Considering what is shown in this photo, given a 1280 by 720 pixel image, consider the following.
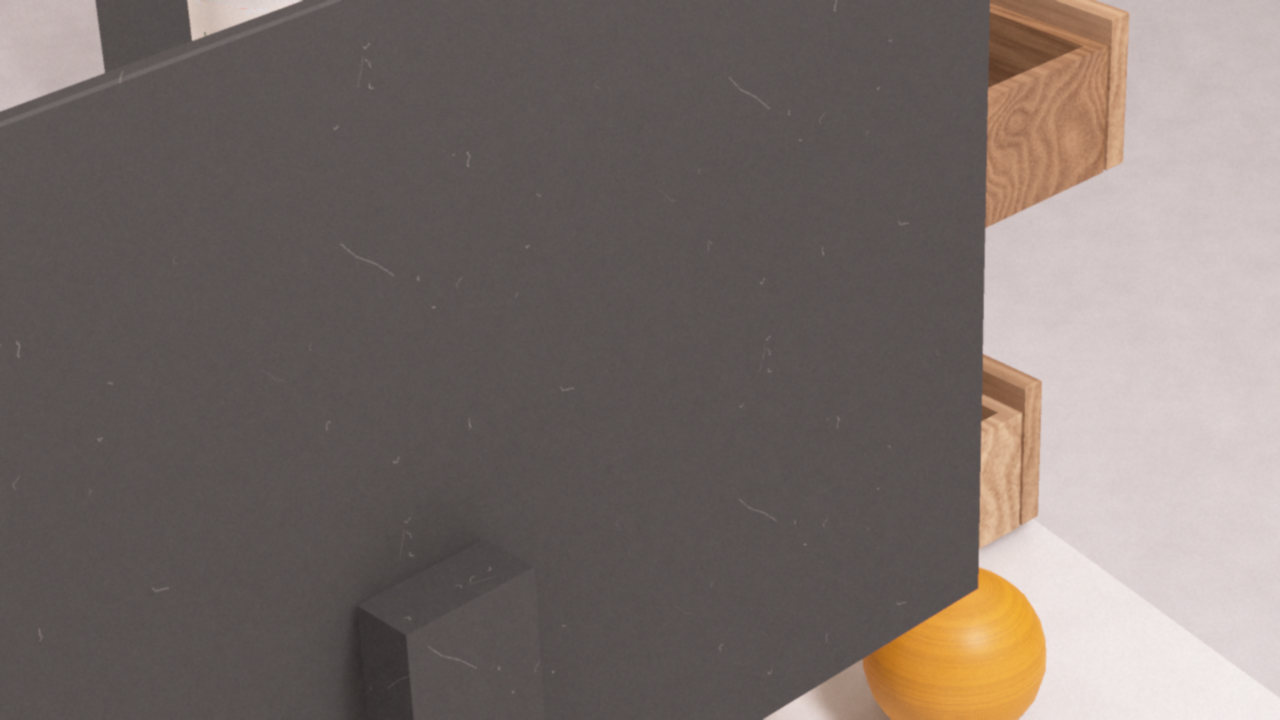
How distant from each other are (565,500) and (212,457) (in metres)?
0.16

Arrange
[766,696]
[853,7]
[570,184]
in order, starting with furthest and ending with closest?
[766,696] → [853,7] → [570,184]

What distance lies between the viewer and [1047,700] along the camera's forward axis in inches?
55.79

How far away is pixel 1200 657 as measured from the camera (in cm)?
144.2

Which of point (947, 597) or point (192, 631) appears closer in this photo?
point (192, 631)

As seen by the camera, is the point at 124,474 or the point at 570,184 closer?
the point at 124,474

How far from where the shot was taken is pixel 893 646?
53.50 inches

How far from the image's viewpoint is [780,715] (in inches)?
55.69

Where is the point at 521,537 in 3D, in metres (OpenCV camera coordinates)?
(-0.040, 0.060, 1.048)

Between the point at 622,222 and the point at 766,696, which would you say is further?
the point at 766,696

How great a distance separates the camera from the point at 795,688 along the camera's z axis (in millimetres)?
1188

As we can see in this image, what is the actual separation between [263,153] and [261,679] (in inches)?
7.03

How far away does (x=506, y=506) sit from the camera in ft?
3.40

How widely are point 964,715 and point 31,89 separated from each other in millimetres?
2957

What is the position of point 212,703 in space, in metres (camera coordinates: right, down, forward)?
(-0.134, 0.108, 0.972)

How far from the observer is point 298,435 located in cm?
95.9

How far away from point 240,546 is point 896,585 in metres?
0.34

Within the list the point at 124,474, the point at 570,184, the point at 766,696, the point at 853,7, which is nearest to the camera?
the point at 124,474

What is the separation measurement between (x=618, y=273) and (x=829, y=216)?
0.10m

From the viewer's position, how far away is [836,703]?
1.42 metres

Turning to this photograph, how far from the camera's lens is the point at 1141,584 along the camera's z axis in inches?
117.15

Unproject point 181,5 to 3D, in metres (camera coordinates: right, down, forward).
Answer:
(-0.530, -0.410, 3.575)

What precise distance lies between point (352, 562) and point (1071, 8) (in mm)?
596
